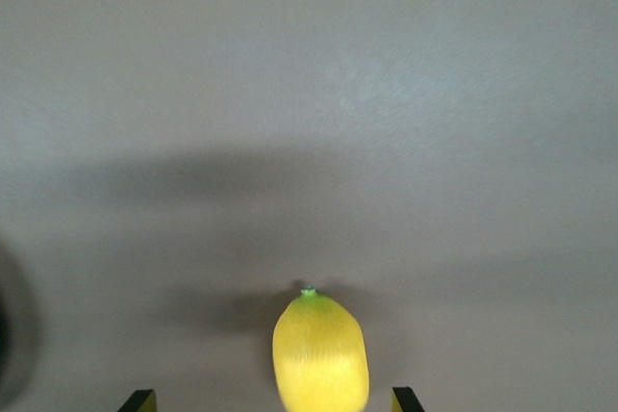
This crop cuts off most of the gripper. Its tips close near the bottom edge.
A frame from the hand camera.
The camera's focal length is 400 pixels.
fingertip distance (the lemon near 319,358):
70 millimeters
